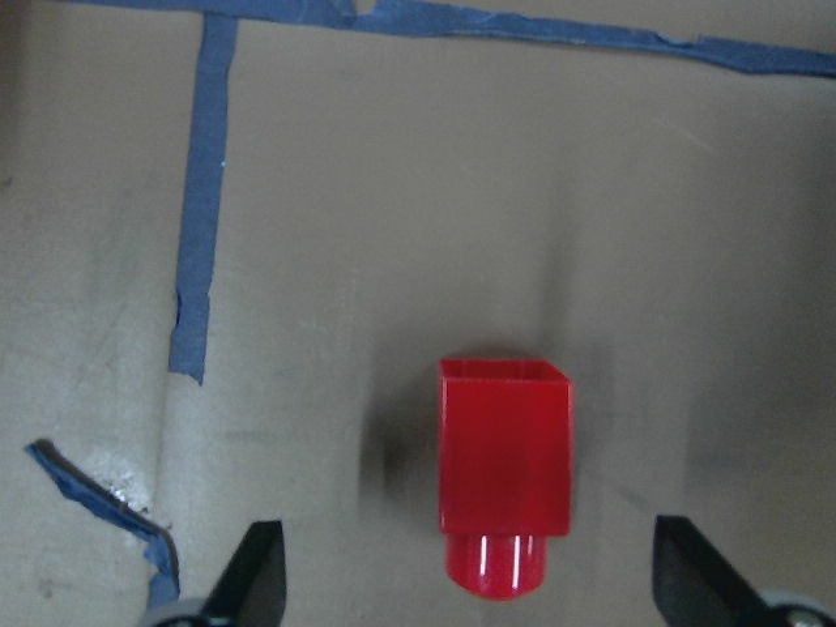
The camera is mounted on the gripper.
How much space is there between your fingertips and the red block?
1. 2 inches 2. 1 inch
2.
